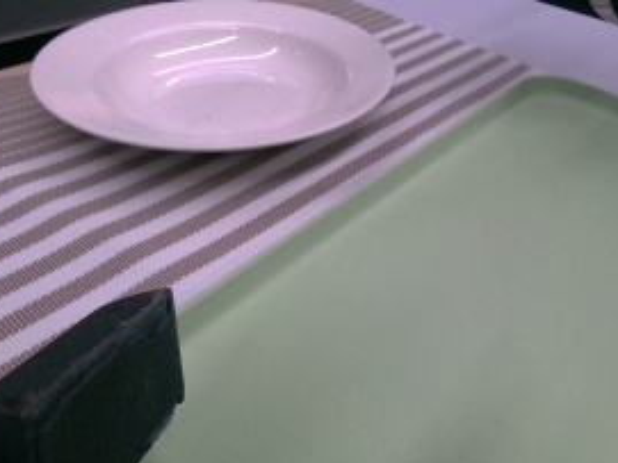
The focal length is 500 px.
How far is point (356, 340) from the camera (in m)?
0.20
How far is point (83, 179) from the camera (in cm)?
26.9
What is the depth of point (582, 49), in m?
0.46
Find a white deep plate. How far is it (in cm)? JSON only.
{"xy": [213, 71], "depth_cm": 35.2}
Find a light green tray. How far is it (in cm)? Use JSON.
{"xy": [532, 318], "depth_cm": 21.6}
